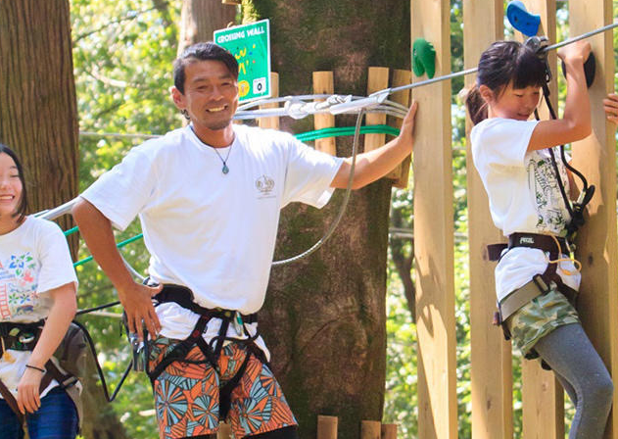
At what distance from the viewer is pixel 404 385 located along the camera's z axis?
34.4 meters

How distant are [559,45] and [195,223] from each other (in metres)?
1.43

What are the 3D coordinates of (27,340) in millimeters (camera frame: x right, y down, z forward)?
(-894, 385, 10277)

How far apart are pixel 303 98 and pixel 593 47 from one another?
6.65ft

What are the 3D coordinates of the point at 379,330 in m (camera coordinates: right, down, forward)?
(0.25, 0.39, 11.33)

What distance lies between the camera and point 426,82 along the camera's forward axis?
9784mm

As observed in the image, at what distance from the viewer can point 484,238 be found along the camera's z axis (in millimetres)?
9770

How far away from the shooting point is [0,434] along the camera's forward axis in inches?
404

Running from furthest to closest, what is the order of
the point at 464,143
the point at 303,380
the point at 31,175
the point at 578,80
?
the point at 464,143 > the point at 31,175 > the point at 303,380 > the point at 578,80

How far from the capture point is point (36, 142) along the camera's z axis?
16154 mm

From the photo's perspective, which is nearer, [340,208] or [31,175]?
[340,208]

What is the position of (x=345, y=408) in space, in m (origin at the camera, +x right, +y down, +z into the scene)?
(0.12, 0.64, 10.97)

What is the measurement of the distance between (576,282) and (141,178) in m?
1.45

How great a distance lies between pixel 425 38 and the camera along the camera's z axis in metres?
10.3

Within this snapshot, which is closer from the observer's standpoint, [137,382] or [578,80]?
[578,80]

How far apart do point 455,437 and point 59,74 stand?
6.99 meters

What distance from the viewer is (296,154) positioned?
33.9ft

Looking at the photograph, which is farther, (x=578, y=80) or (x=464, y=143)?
(x=464, y=143)

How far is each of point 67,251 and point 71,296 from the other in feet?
0.62

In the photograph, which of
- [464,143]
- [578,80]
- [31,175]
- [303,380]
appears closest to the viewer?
[578,80]

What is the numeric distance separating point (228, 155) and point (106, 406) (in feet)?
48.0

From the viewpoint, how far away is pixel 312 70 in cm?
1129

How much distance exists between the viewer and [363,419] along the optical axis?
36.2 feet
